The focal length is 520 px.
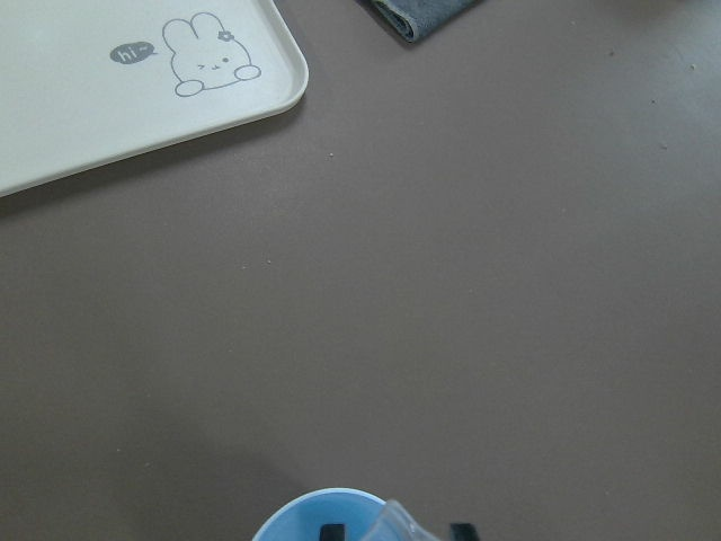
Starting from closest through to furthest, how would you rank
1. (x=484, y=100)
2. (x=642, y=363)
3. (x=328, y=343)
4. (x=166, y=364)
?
(x=166, y=364) < (x=328, y=343) < (x=642, y=363) < (x=484, y=100)

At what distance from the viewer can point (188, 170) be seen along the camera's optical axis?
1.083 feet

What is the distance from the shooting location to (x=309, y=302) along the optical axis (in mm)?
319

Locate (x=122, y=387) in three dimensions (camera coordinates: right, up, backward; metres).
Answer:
(-0.128, -0.061, -0.281)

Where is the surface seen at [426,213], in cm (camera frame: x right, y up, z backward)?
(4.5, 4.1, -35.8)

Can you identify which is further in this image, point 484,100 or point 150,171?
point 484,100

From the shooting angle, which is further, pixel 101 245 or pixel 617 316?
pixel 617 316

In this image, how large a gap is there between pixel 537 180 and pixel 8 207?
0.346 meters

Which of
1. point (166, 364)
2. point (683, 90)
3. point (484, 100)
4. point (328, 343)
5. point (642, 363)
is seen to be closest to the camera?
point (166, 364)

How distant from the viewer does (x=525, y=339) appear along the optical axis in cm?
34.3

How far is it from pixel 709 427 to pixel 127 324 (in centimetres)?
37.6

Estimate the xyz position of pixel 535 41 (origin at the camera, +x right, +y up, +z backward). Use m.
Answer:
(0.146, 0.195, -0.438)

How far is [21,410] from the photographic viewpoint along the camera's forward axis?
0.266 m

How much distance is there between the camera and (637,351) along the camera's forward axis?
14.10 inches

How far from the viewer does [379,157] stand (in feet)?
1.199

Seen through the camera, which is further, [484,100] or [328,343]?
[484,100]

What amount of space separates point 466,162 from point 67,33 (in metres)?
0.284

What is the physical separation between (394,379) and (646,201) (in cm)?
25.1

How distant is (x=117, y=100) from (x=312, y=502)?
0.894 feet

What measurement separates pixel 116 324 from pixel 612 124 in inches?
15.53

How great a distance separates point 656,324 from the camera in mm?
369

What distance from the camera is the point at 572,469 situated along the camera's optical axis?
1.050 feet

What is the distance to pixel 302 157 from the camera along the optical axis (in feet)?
1.154
